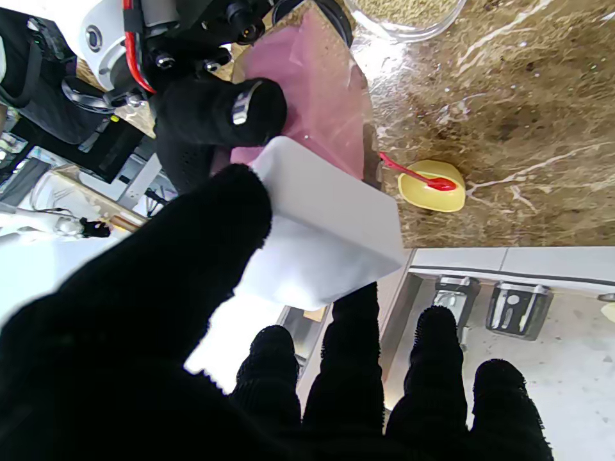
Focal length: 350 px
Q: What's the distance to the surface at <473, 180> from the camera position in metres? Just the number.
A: 0.481
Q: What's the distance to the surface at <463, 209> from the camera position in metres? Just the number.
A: 0.557
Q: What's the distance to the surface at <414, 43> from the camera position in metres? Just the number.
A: 0.333
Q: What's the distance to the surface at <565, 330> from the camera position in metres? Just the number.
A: 0.560
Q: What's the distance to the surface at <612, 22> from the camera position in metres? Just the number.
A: 0.251
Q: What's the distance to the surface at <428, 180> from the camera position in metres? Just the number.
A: 0.468
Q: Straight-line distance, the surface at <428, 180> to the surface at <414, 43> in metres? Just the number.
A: 0.186
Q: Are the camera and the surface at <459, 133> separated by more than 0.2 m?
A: Yes.
